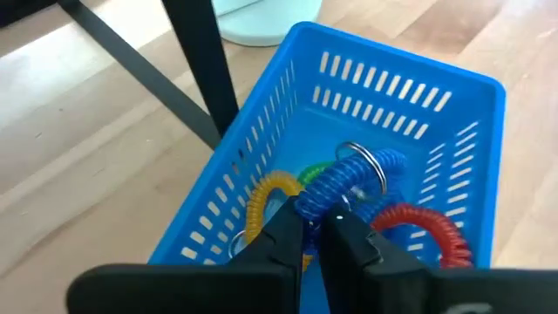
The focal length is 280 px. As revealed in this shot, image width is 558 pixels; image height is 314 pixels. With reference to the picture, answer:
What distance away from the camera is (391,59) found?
0.490 feet

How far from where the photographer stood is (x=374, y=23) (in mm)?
243

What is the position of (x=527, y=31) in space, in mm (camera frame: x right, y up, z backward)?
(211, 110, -241)

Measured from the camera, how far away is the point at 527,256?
6.21 inches

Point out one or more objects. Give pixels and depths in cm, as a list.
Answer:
- blue basket (475, 87): 14.2 cm

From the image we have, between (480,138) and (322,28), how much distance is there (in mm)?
97

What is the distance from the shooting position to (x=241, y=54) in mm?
225

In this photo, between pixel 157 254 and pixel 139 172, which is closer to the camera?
pixel 157 254

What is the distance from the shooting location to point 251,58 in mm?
223

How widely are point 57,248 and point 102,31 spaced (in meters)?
0.175

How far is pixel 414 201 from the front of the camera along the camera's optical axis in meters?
0.168

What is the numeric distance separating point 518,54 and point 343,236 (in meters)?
0.260

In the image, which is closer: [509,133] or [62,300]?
[62,300]

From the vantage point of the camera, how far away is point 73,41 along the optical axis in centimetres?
22.8

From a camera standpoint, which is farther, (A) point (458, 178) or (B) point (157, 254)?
(A) point (458, 178)

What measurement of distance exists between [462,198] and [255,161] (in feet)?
0.332

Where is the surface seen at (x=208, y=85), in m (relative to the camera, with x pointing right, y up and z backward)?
(-0.028, 0.029, -0.110)

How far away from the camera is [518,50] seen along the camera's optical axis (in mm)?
231
